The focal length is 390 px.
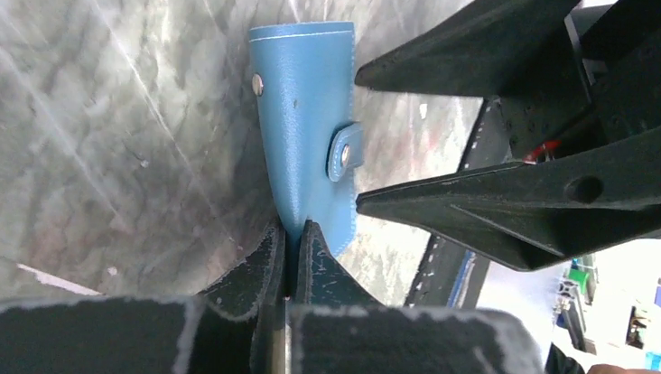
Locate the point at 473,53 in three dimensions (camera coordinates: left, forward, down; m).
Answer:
(-0.063, 0.173, -0.059)

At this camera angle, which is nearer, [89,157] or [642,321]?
[89,157]

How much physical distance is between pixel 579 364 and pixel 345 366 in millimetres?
1239

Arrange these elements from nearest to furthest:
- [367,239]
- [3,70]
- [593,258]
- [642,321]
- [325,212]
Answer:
[3,70]
[325,212]
[367,239]
[593,258]
[642,321]

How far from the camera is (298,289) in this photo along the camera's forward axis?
8.4 cm

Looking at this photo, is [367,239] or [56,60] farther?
[367,239]

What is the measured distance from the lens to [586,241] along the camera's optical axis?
143 mm

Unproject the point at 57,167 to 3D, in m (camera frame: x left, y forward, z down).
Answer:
(0.079, 0.108, -0.006)

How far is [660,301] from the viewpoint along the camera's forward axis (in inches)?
77.70

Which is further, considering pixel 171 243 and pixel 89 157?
pixel 171 243

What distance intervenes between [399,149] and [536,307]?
1.525ft

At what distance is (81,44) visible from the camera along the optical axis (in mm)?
108

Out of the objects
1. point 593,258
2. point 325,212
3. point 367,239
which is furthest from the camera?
point 593,258

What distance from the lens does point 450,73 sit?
7.29 inches

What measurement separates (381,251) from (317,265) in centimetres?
15.1

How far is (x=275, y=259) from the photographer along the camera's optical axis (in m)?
0.101

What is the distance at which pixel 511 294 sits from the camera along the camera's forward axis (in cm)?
46.1

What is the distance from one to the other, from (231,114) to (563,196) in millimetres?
117

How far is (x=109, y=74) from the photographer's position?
4.53 inches

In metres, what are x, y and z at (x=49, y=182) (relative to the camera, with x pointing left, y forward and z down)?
(0.080, 0.107, -0.001)

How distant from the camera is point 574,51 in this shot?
0.159 meters

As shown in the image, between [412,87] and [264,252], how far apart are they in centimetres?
12.5
